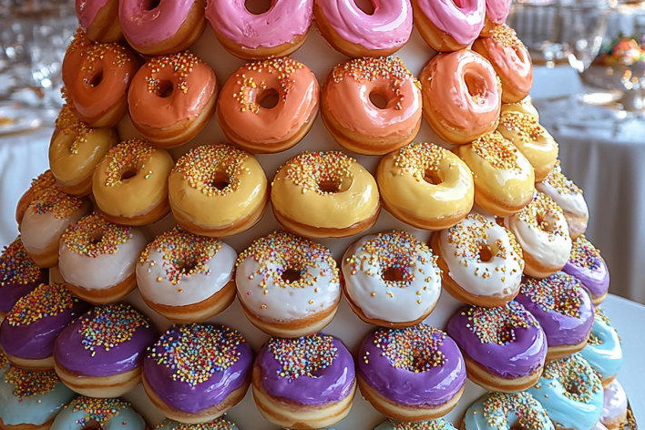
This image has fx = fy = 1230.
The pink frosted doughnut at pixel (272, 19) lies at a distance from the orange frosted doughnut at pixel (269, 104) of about 6.4 centimetres.
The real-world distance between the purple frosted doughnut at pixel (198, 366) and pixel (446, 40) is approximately 29.7 centimetres.
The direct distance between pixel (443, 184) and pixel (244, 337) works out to 18.4 centimetres.
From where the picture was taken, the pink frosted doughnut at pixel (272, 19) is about 87.6 centimetres away.
